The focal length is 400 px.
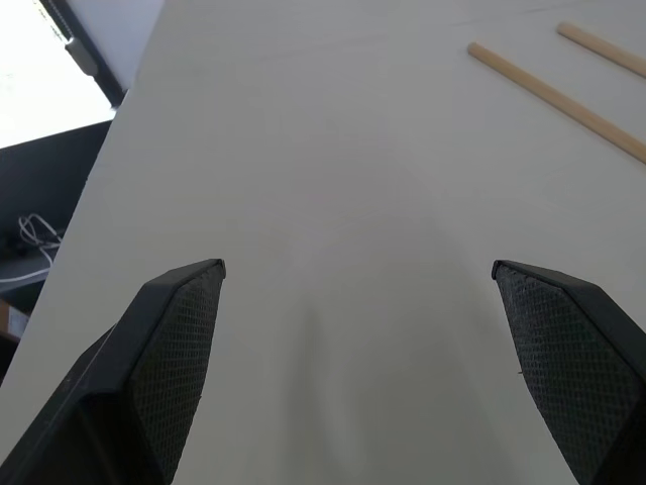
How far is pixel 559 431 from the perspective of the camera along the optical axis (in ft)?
0.244

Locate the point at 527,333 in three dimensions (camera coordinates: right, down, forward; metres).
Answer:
(0.045, 0.020, 0.088)

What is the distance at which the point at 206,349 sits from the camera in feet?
0.294

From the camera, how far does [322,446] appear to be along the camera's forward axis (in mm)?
135

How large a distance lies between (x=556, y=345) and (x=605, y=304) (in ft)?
0.039

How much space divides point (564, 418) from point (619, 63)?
295 mm

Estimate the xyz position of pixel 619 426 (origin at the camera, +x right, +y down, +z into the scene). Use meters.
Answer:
(0.045, 0.028, 0.060)

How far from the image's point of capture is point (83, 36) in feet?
3.041

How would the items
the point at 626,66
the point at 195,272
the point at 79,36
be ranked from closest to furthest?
the point at 195,272, the point at 626,66, the point at 79,36

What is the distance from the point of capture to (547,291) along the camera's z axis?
79mm

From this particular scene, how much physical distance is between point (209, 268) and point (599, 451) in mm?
82

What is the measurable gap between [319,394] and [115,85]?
1081 millimetres

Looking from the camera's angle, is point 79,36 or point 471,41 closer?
point 471,41

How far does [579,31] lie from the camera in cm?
30.2

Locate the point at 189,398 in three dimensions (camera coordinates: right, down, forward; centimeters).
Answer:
(-2.6, 3.0, 7.6)

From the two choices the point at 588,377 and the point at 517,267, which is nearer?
the point at 588,377

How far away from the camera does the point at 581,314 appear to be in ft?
0.225

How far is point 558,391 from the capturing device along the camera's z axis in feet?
0.247

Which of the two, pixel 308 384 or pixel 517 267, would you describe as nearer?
pixel 517 267

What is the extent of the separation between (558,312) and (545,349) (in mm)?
10

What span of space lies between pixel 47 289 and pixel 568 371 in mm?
248

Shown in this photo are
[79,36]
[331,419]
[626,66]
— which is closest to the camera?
[331,419]

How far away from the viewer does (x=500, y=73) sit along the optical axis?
287mm
